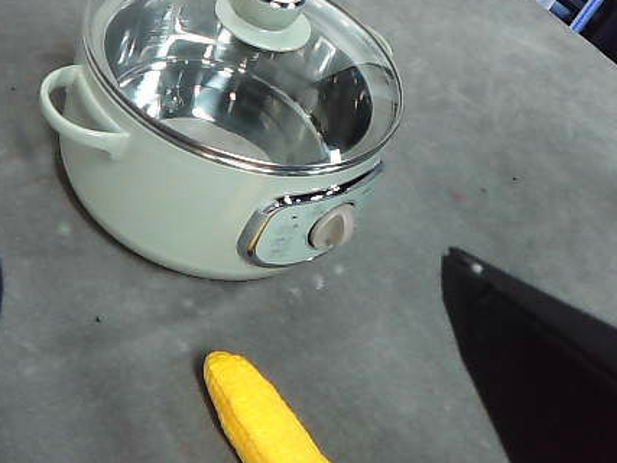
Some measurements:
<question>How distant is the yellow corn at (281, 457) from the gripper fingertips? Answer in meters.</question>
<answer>0.280</answer>
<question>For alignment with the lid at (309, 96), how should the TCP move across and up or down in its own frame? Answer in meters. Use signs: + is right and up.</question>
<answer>[0.075, -0.090]</answer>
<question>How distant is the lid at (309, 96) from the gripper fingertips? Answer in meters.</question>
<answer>0.444</answer>
